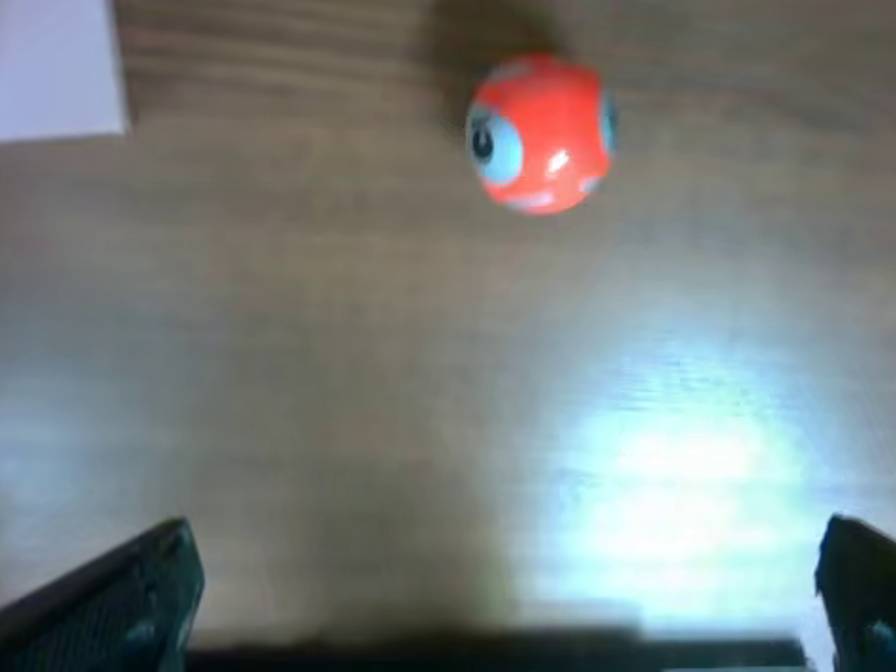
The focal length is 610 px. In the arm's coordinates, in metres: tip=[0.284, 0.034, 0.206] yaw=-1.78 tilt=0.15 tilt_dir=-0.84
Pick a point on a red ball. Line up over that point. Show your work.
Red ball: at (543, 117)
Spot straight below the gripper: (459, 269)
Offset right in the picture ≈ 0.031 m
Offset up in the picture ≈ 0.069 m
Picture right, in the arm's axes = (cos(yaw), sin(yaw)) = (cos(-1.78), sin(-1.78)) = (-0.208, -0.978)
Picture up, in the arm's axes = (-sin(yaw), cos(yaw)) = (0.978, -0.208)
Move = offset right × picture right + offset up × picture up = 0.031 × (-0.208, -0.978) + 0.069 × (0.978, -0.208) = (0.061, -0.045) m
Goal = tip + move = (0.284, 0.034) + (0.061, -0.045) = (0.345, -0.011) m
Length of the move = √(0.061² + (-0.045)²) = 0.076 m
Lined up to begin with (within 0.02 m)? 0.076 ≥ 0.02, so no
